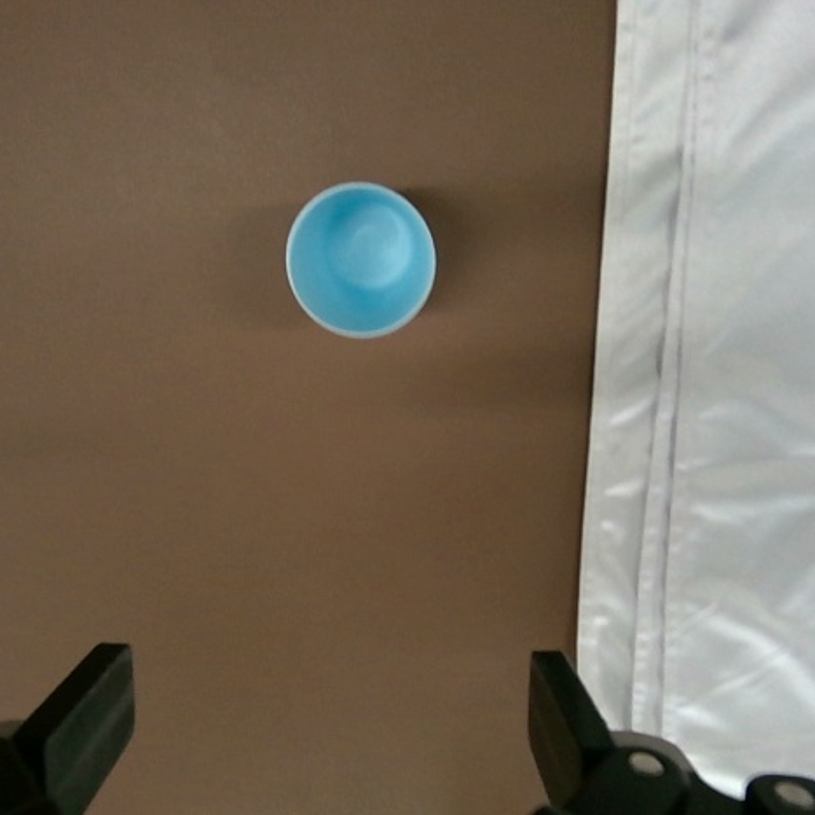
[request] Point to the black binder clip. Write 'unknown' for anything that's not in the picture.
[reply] unknown
